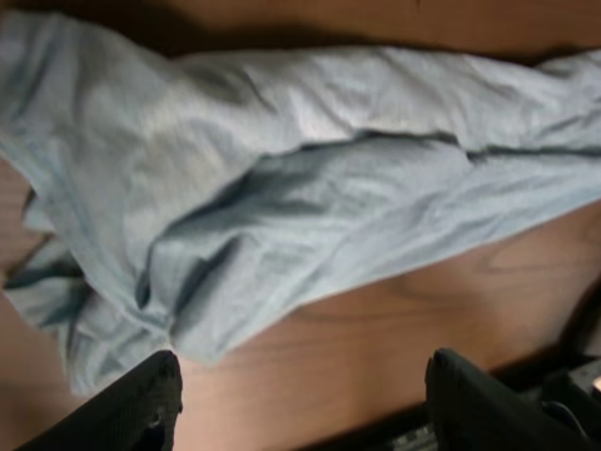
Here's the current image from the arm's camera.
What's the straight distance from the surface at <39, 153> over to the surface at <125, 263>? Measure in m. 0.054
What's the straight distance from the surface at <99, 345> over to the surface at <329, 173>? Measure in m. 0.141
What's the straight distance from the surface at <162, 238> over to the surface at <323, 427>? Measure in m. 0.247
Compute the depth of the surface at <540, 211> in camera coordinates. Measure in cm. 35.3
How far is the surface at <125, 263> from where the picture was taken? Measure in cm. 17.1
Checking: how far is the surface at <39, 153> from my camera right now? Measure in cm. 14.1
